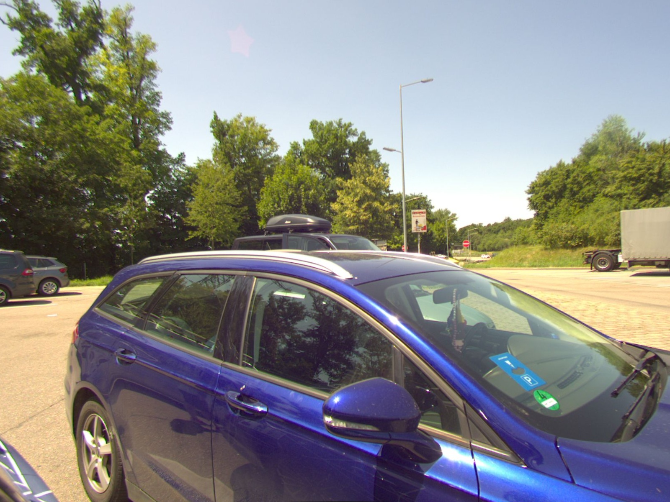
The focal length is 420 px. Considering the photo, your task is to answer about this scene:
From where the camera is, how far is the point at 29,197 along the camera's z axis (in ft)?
80.1

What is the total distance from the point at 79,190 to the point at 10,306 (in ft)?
51.4

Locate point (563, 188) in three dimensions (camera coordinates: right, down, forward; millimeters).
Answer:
(25082, -6736, 45450)

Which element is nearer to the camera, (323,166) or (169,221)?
(169,221)

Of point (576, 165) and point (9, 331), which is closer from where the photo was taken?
point (9, 331)

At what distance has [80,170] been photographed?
2787 centimetres

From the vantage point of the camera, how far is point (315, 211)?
3599 centimetres

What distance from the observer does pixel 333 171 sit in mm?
71027

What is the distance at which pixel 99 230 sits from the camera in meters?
27.8

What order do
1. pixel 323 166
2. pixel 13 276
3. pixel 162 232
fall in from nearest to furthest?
pixel 13 276 < pixel 162 232 < pixel 323 166

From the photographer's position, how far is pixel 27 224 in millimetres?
23727

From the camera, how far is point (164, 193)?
128 feet

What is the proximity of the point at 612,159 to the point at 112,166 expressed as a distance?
46.1m

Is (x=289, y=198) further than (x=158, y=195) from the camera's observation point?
No

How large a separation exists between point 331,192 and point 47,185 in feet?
148

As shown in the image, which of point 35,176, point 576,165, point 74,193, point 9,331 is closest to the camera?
point 9,331

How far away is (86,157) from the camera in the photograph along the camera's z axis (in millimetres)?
26831

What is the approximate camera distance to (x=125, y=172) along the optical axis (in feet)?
93.0

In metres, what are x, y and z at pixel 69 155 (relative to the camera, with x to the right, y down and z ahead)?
(-18.57, -6.51, 29.51)

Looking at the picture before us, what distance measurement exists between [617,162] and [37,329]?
43036mm

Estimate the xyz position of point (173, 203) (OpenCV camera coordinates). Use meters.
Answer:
(-14.21, -4.12, 37.10)

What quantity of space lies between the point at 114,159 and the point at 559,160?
150 ft

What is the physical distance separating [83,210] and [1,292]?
13874 mm
